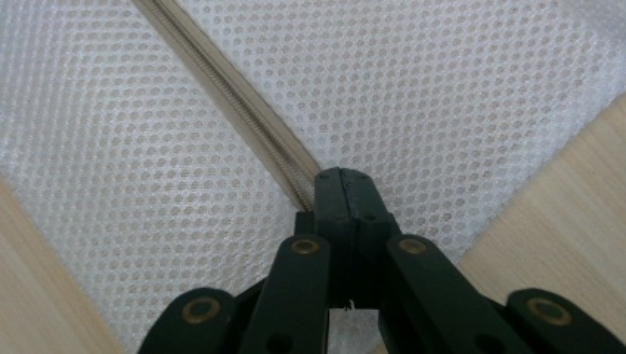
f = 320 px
A straight line from the surface at (231,211) to the surface at (146,139) would be 0.042 meters long.
Taking depth into account, the surface at (303,151) and the surface at (371,78) are 0.037 meters apart.
The distance of the surface at (513,49) from the surface at (369,258) is about 0.099 meters.
In this image, the depth of the surface at (303,151) is roughly 0.116 meters.
Checking the surface at (424,59) against the surface at (369,258), the farther from the camera turns out to be the surface at (424,59).
From the viewpoint of this photo, the surface at (513,49) is 0.117 meters away.
